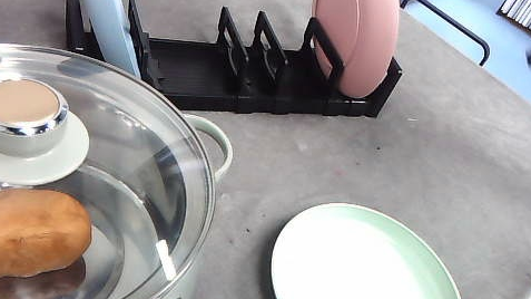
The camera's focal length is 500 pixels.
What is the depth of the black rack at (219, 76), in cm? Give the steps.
Actual size ≈ 12.0 cm
Opposite edges: (257, 110), (267, 18)
Size in pixels = √((267 − 257)² + (110 − 18)²) = 93 px
Depth = focal length × actual size ÷ size in pixels = 500 × 12.0 ÷ 93 = 64.5 cm
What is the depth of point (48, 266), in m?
0.358
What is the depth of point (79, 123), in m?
0.310
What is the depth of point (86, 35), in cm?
57.1
